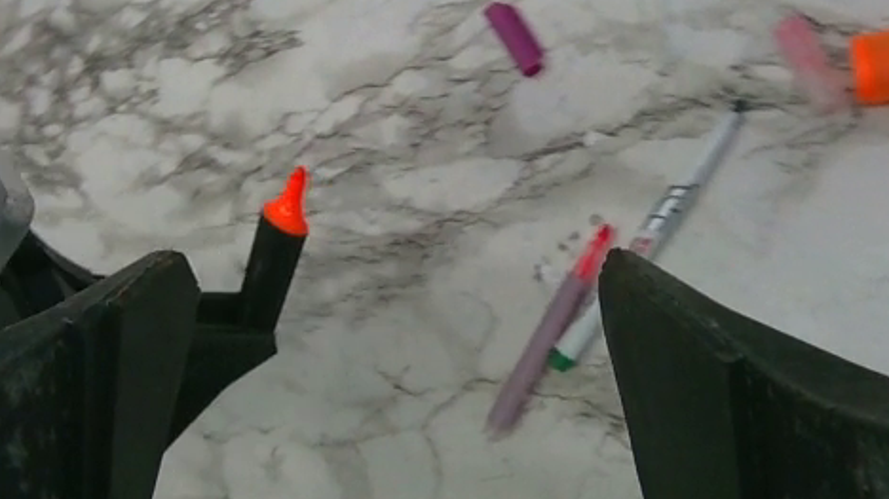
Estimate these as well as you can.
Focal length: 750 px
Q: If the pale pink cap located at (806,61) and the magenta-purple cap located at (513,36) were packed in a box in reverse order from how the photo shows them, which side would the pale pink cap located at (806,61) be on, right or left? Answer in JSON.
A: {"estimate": "left"}
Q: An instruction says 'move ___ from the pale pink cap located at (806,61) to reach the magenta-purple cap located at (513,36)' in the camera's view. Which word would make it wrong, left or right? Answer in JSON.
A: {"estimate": "right"}
